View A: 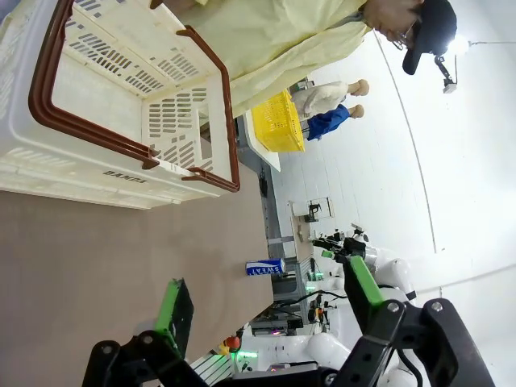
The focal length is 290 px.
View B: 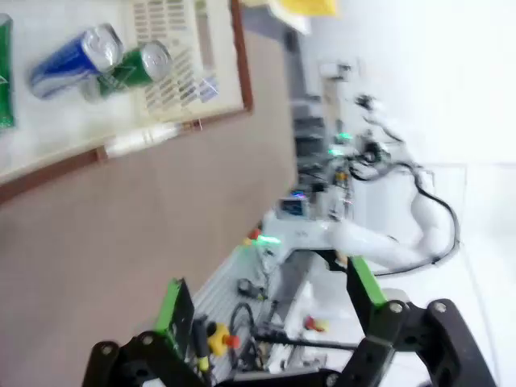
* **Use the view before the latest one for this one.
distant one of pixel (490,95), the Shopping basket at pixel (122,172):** Pixel (490,95)
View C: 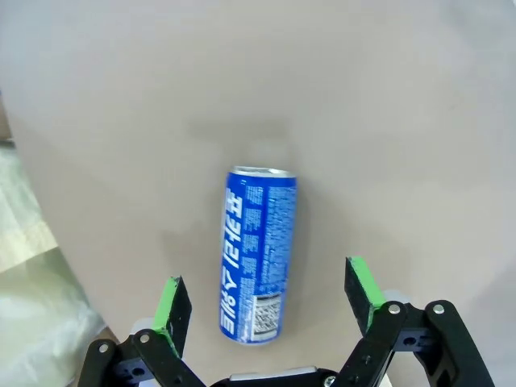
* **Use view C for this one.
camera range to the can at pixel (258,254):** 0.19m
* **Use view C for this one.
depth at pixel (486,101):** 0.21m
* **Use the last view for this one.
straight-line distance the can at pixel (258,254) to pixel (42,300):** 0.27m
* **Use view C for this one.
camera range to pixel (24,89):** 0.24m
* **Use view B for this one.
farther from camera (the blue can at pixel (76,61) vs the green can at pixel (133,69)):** The green can
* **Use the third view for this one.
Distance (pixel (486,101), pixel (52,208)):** 0.45m
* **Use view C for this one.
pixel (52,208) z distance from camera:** 0.26m
